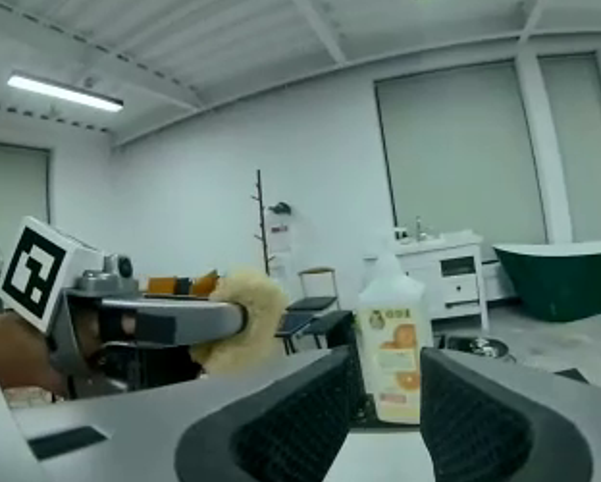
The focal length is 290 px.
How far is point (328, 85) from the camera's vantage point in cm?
300.6

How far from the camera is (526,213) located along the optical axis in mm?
2333

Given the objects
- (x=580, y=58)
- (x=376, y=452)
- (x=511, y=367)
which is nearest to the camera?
(x=511, y=367)

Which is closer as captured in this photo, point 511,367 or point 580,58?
point 511,367

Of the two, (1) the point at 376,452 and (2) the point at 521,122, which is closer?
(1) the point at 376,452

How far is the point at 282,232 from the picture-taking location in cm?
328.6

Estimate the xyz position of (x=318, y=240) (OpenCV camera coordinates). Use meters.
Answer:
(0.193, -0.009, 3.194)

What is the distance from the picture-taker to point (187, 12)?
6.676 feet

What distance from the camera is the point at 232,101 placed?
350.8 cm

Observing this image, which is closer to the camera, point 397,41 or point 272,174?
point 397,41

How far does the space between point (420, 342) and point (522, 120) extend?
3.114 m

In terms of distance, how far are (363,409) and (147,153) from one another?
4.651m

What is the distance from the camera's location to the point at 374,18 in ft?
7.149

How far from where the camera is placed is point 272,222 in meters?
3.286

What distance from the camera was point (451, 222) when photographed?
2668 millimetres

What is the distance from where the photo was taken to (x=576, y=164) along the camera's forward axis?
6.597 ft

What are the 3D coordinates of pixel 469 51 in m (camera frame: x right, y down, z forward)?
(1.653, -1.997, 2.287)

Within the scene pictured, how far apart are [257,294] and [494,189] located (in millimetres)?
3007

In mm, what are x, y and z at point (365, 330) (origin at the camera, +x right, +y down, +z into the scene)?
(91, 135, 420)

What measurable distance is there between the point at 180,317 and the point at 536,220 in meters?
3.217

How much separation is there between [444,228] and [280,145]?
2.050 metres

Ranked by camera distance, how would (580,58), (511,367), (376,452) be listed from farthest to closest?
(580,58) > (376,452) > (511,367)

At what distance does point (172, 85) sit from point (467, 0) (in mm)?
3222
